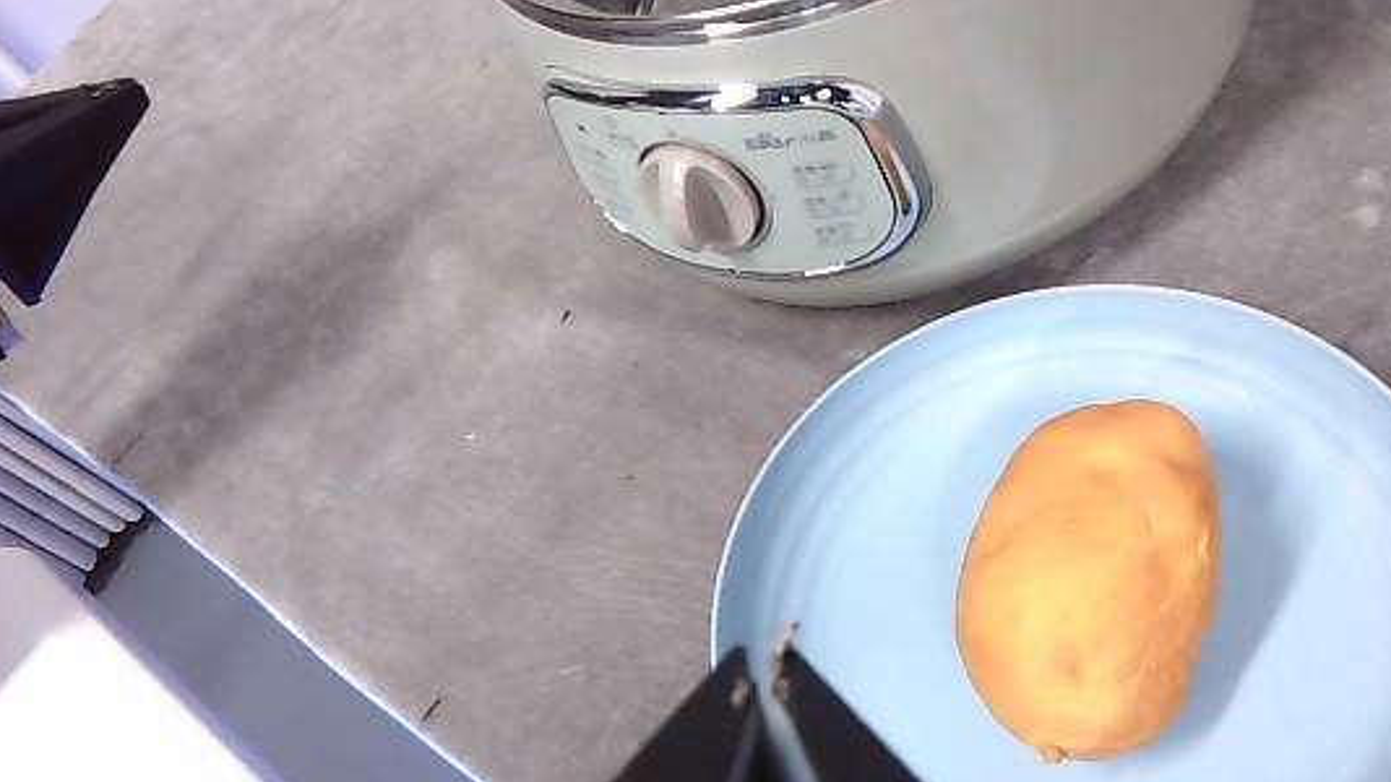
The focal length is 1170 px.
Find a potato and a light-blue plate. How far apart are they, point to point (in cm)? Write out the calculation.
Potato: pixel (1087, 595), depth ≈ 27.6 cm
Light-blue plate: pixel (1311, 772), depth ≈ 29.0 cm
Difference in the image plane ≈ 7.4 cm
Depth difference = 29.0 - 27.6 = 1.4 cm
Total distance = √(difference in the image plane² + depth difference²) = √(7.4² + 1.4²) = 7.5 cm
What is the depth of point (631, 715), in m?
0.365
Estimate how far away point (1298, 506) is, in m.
0.323
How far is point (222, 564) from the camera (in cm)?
45.8
